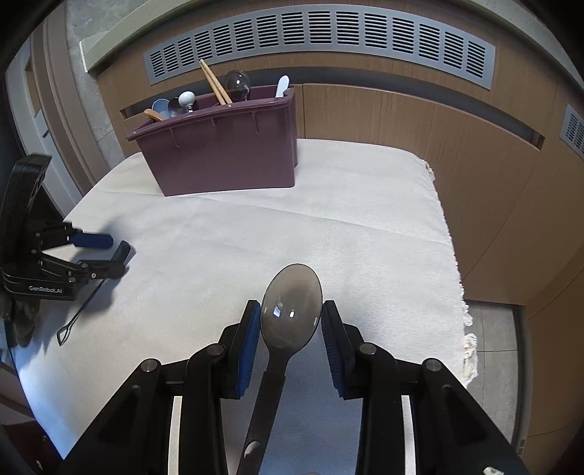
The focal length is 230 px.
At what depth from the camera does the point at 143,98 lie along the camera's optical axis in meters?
0.32

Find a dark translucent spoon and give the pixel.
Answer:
(291, 309)

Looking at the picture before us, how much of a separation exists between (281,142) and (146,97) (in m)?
0.37

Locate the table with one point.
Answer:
(365, 219)

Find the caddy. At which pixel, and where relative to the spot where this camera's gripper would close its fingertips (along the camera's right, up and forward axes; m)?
(222, 154), offset (-0.071, 0.133, 0.082)

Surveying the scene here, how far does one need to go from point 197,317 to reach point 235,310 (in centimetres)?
3.1

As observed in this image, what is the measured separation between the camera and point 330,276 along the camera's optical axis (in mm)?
169

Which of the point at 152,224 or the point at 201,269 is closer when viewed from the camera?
the point at 201,269

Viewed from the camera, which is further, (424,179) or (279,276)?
(424,179)

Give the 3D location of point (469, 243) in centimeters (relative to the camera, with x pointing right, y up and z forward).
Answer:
(39.6, 0.8, 38.3)

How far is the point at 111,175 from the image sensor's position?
1.114ft

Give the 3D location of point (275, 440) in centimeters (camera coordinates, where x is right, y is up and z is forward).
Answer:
(-0.9, -11.4, 9.6)

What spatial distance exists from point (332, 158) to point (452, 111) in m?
0.20

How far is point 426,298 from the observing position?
146 millimetres

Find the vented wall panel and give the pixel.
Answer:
[321,40]

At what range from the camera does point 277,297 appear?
118mm

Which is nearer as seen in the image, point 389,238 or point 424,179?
point 389,238

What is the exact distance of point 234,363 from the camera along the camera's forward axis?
2.76 inches

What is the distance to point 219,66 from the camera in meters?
0.26

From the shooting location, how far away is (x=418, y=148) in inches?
11.27

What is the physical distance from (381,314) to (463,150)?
12.25 inches
